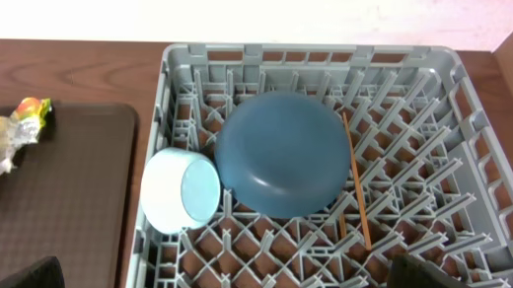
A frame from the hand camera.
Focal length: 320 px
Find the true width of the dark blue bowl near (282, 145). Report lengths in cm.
18.5 cm
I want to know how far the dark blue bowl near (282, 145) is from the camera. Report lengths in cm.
43.4 cm
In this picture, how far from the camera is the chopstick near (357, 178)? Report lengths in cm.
49.7 cm
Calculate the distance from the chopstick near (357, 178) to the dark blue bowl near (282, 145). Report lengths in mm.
151 mm
